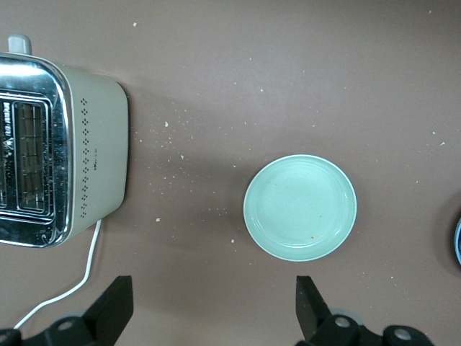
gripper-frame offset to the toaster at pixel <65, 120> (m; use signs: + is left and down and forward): (0.194, -0.114, 0.183)
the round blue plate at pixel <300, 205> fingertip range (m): 0.376
